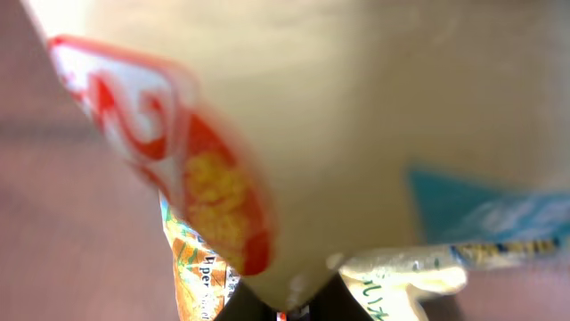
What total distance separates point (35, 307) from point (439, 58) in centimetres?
24.4

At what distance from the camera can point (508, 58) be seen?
75 mm

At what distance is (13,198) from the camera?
0.13m

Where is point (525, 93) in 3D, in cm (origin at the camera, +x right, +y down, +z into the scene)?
(6.8, -1.8, 8.0)

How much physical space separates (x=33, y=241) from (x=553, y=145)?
0.22 meters

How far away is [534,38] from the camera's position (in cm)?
7.3

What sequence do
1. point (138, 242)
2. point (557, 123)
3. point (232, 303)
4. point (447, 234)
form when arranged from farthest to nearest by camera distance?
point (138, 242), point (447, 234), point (557, 123), point (232, 303)

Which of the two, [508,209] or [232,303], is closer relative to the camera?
[232,303]

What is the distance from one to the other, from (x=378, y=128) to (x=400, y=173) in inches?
0.73

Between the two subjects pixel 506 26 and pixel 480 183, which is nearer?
pixel 506 26

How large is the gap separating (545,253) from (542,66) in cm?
7.9

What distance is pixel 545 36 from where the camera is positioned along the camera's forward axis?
0.238 ft

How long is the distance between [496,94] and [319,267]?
0.225ft

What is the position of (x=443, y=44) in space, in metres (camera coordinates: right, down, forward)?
(0.042, -0.030, 0.074)

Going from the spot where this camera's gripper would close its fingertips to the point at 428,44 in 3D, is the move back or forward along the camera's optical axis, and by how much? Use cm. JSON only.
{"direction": "back", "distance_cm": 2.0}

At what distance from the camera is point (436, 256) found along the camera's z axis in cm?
11.5

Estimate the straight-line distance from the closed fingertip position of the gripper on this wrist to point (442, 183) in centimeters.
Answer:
6.0

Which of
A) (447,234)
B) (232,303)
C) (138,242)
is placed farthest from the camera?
(138,242)

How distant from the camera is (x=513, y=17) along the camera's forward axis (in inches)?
2.84

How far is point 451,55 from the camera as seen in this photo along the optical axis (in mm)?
75

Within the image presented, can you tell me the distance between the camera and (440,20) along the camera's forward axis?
72 millimetres

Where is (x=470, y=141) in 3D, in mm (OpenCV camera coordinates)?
(57, -6, 88)

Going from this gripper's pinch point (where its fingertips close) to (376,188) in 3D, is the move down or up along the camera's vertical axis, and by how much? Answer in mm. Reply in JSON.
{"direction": "up", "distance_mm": 25}

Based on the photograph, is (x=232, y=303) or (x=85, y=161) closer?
(x=232, y=303)

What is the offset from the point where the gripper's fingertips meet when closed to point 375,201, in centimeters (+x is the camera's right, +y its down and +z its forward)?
(3.2, -2.0, 0.5)

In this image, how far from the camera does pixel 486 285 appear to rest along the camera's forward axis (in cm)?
12.4

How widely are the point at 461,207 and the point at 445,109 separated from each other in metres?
0.04
